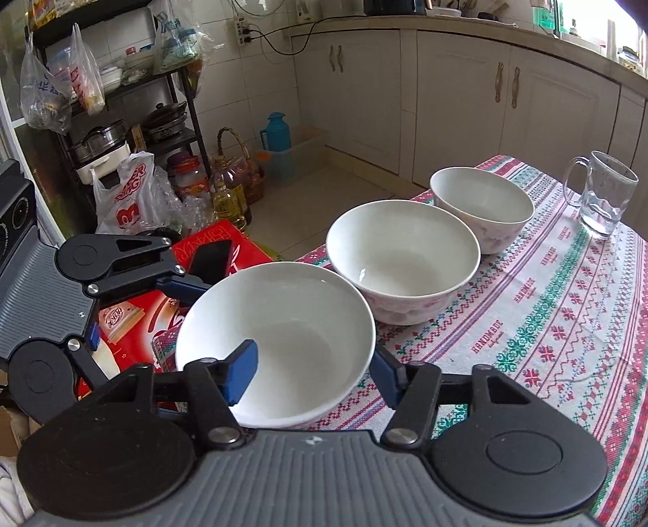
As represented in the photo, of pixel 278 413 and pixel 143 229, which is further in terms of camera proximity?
pixel 143 229

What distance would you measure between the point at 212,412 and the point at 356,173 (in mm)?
1601

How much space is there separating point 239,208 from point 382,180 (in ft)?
2.33

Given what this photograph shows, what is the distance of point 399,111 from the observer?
109.9cm

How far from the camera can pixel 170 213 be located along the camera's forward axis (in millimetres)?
1019

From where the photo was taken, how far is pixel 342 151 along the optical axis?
155.3 cm

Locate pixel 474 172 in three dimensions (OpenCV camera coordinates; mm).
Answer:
(180, -120, 288)

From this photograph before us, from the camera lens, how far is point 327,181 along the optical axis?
1.54 metres

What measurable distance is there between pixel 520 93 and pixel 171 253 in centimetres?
103.3

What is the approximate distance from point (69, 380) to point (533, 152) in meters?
1.13

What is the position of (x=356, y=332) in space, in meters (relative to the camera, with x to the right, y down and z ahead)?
(0.023, 0.028, 0.160)

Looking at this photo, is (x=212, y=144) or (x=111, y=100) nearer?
(x=111, y=100)

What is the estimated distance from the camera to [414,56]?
2.857 ft

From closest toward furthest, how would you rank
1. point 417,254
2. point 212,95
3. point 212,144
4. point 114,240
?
point 114,240 < point 417,254 < point 212,95 < point 212,144

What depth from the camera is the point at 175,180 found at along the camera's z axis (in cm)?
123.1

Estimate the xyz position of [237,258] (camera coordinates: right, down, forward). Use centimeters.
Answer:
(-13.3, -3.7, 51.5)

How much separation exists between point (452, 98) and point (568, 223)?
83.4 cm

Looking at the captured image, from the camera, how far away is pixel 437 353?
0.20m

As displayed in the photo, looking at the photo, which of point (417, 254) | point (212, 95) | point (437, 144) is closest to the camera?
point (417, 254)

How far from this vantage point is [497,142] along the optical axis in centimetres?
81.9

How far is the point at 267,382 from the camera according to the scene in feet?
0.56

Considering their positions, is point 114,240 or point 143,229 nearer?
point 114,240

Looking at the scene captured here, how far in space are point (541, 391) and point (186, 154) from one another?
1539mm
